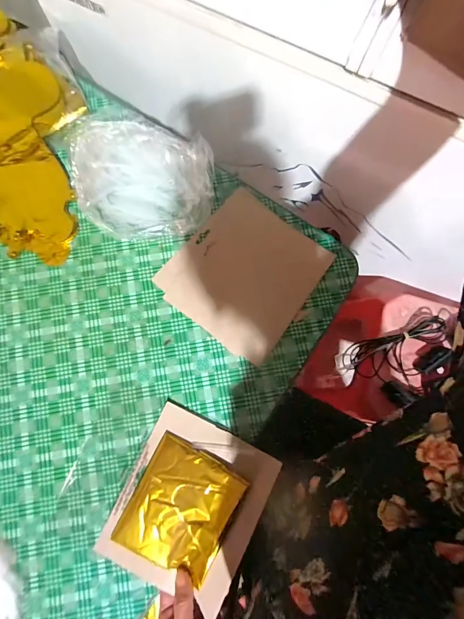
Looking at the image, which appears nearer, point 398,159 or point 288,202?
point 398,159

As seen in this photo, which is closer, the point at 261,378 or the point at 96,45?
the point at 261,378

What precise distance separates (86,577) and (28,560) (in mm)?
74

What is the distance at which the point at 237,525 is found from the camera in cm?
37.9

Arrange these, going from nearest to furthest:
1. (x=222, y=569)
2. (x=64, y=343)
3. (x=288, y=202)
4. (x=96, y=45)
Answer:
(x=222, y=569), (x=64, y=343), (x=96, y=45), (x=288, y=202)

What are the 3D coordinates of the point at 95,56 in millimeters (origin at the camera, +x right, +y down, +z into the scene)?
(-245, -454, 564)

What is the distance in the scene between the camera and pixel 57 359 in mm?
424

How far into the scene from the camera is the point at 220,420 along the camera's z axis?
0.41 m

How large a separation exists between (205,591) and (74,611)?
15.3cm

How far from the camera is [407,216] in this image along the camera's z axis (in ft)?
1.83

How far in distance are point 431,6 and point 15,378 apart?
2.066 ft

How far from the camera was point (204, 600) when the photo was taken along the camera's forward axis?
365 millimetres

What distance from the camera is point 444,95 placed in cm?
36.7

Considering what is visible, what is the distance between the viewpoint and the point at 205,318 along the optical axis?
0.43 metres

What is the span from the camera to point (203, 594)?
0.37 metres

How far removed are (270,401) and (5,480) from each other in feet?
1.15

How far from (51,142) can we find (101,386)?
36.9 cm

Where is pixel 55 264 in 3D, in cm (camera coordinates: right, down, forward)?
(-25.0, -6.3, 44.5)

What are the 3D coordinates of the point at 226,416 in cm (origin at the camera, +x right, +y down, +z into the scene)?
(-0.8, 14.0, 41.5)

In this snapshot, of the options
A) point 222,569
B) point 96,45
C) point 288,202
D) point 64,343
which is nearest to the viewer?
point 222,569

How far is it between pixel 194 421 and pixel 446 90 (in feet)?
1.64

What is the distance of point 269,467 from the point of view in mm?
386

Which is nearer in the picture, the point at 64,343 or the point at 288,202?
the point at 64,343
